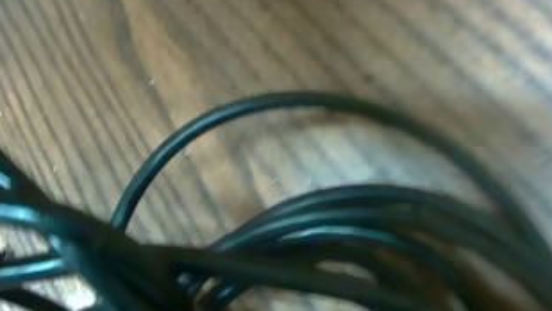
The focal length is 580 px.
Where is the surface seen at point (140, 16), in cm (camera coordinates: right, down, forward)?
(-4.1, -4.1, 17.1)

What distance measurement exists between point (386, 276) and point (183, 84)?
0.249 feet

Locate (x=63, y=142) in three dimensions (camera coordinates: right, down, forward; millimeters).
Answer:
(-66, -4, 175)

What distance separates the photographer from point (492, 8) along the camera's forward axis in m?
0.14

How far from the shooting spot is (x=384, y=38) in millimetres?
148

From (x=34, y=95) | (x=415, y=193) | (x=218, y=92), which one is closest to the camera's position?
(x=415, y=193)

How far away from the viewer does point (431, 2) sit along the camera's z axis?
0.14 meters

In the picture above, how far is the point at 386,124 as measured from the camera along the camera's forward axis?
14.5 centimetres

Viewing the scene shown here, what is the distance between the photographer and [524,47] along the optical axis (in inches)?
5.43

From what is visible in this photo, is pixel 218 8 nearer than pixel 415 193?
No

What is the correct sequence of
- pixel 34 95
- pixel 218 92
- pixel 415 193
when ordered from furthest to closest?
pixel 34 95 > pixel 218 92 > pixel 415 193

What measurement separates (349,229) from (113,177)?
73mm

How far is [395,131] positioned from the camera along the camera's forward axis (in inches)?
5.68

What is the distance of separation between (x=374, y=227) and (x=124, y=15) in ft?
0.32

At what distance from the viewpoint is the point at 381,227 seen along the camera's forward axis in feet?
0.44

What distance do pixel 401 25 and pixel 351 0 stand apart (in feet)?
0.05

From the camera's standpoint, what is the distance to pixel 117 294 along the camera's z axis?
8.2 centimetres

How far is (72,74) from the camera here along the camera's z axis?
0.580 feet

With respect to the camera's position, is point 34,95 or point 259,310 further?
point 34,95

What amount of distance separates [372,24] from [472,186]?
0.05 metres

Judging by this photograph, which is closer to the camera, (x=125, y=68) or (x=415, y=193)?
(x=415, y=193)

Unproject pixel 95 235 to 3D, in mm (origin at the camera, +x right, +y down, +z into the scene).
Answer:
(-25, 11, 77)

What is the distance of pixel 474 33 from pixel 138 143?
0.305 ft
